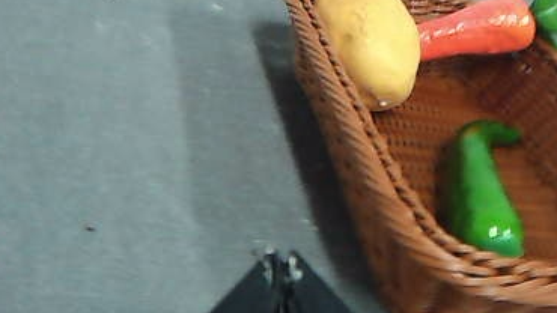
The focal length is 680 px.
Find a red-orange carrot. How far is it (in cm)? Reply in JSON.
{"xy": [477, 29], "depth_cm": 45.5}
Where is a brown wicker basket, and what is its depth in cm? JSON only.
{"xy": [390, 226], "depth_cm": 25.5}
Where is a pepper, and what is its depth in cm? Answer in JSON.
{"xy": [480, 191], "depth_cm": 32.8}
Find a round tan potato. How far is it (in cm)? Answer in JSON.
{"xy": [369, 38], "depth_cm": 38.7}
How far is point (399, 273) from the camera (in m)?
0.275
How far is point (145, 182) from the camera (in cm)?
32.4
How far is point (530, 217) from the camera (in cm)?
37.8
